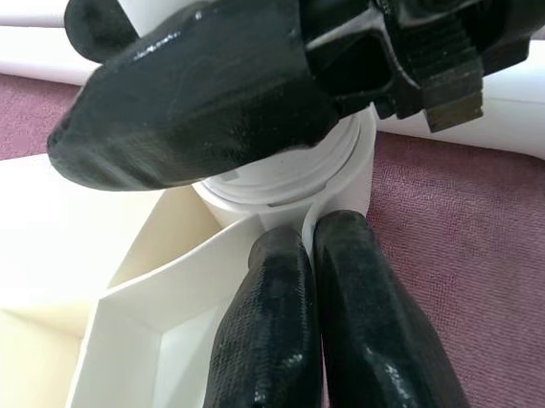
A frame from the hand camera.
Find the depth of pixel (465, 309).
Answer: 123 millimetres
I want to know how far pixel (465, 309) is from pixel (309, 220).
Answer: 70 millimetres
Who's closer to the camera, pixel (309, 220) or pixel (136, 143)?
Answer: Pixel (136, 143)
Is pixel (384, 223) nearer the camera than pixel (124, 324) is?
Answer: No
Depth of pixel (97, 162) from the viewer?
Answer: 68 millimetres
